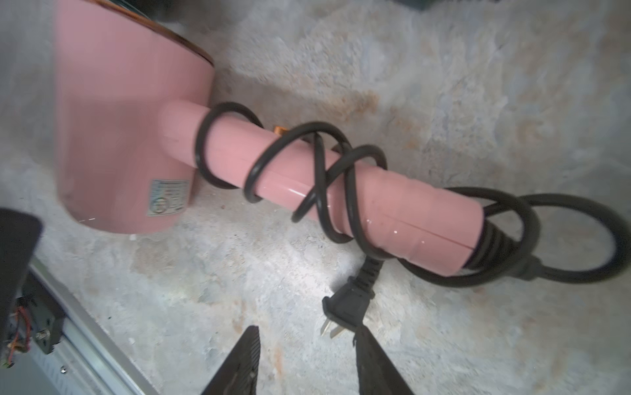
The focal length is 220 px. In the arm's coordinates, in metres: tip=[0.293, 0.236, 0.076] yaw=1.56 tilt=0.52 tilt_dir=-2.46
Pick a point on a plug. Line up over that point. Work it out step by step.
Plug: pixel (344, 308)
Where the gripper would land: (331, 293)
Offset right in the image ~ 0.009 m
Offset up in the image ~ -0.005 m
Image right, in the arm's axes = (cos(yaw), sin(yaw)) = (cos(1.56), sin(1.56)) = (0.011, 1.000)
Image up, in the arm's axes = (-sin(yaw), cos(yaw)) = (-1.000, 0.011)
Move = offset right * image right + offset up * image up = 0.009 * (0.011, 1.000) + (-0.005) * (-1.000, 0.011) = (0.005, 0.009) m
Target = tip + move = (0.293, 0.236) + (0.005, 0.009) = (0.298, 0.245) m
Length of the move = sqrt(0.005**2 + 0.009**2) = 0.010 m
Already lined up (within 0.02 m)? 0.010 < 0.02, so yes
